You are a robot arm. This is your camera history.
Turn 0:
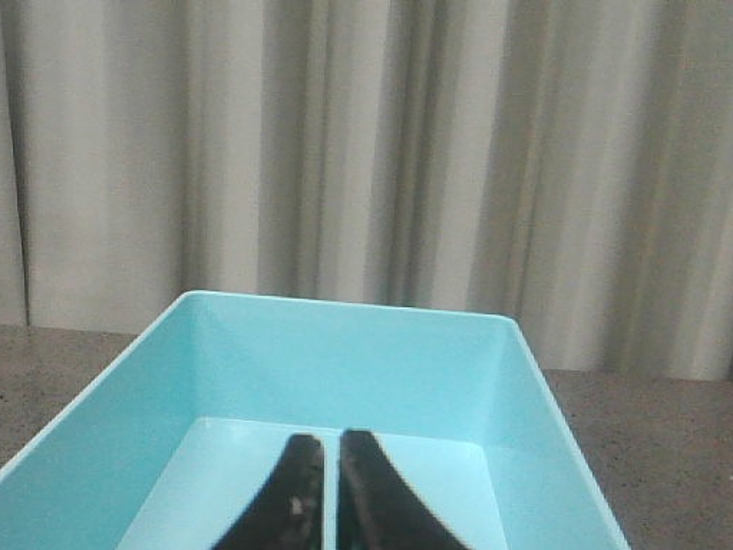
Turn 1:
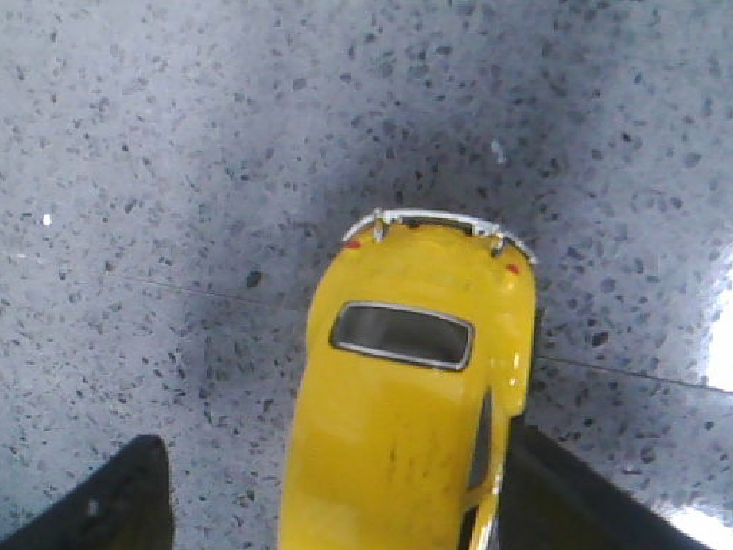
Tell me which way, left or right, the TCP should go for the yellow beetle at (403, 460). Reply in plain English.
In the photo, the yellow beetle at (403, 460) is found to the right of the gripper.
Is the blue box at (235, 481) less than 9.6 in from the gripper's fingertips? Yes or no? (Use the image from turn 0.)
no
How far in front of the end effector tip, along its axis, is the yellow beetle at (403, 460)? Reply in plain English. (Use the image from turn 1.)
Projected onto the approach axis, the distance from the fingertips to the yellow beetle at (403, 460) comes to 0.3 in.
